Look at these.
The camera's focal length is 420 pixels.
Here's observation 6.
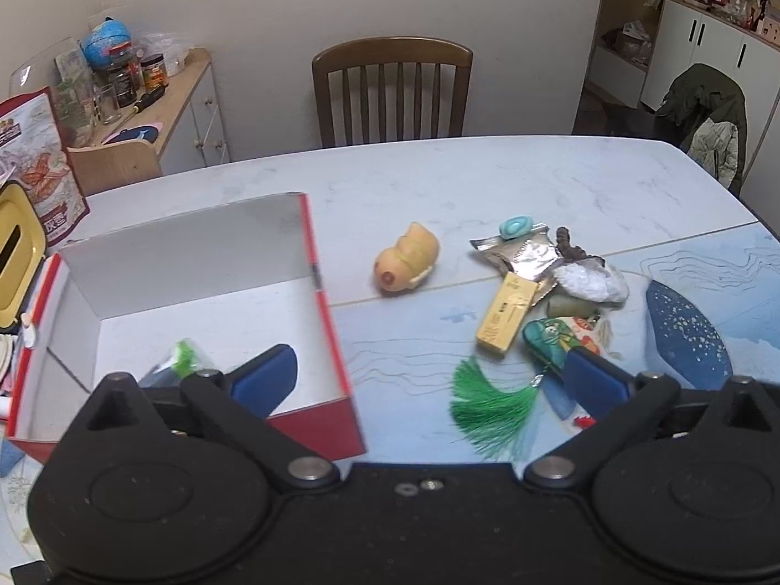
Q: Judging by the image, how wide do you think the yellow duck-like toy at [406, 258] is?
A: My estimate is 0.049m.
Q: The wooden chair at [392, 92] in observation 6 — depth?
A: Approximately 1.238m.
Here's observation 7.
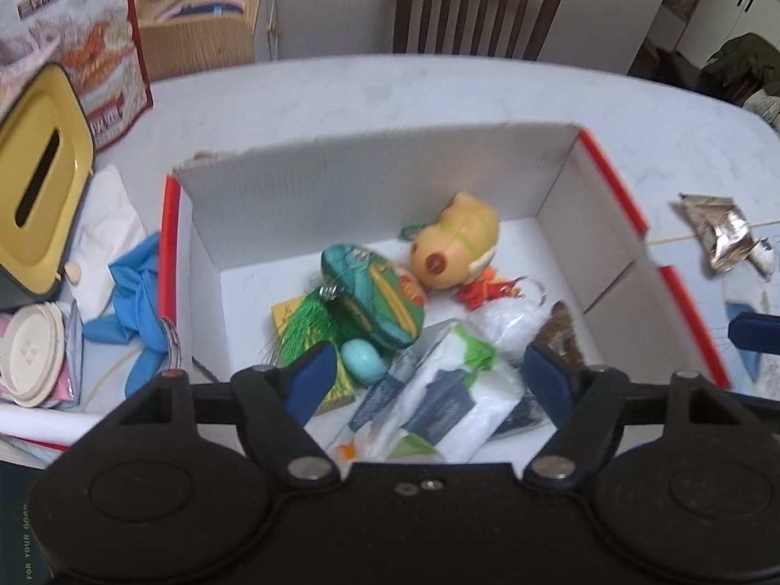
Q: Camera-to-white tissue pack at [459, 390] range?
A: Looks like 0.218m.
